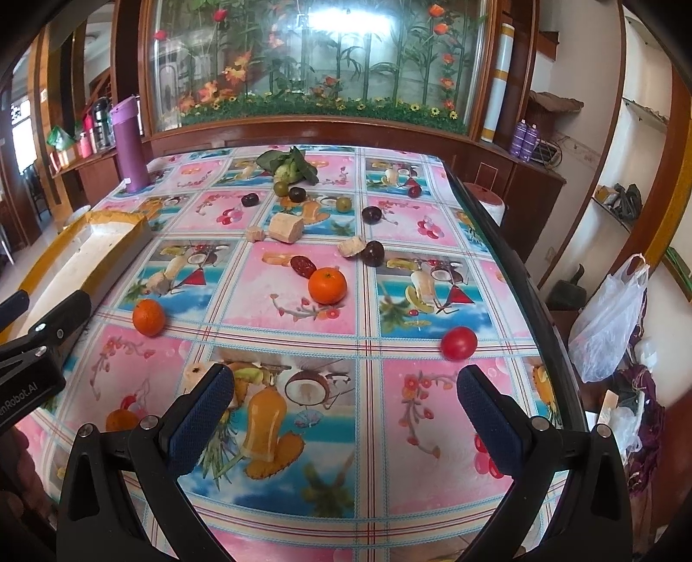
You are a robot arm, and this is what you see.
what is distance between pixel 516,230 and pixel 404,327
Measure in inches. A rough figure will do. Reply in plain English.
Measured in 3D, the distance from pixel 516,230 to pixel 404,327 is 58 inches.
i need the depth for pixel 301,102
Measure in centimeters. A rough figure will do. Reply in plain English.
Along the camera's viewing axis, pixel 301,102 is 107 centimeters out.
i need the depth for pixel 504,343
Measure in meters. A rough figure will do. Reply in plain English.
The camera is separated from pixel 504,343 by 0.23 meters.
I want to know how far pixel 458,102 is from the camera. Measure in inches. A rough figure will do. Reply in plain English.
The camera is separated from pixel 458,102 by 41 inches.
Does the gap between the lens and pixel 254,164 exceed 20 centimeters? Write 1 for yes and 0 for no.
1
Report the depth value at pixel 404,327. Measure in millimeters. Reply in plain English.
The depth of pixel 404,327 is 240 millimeters.
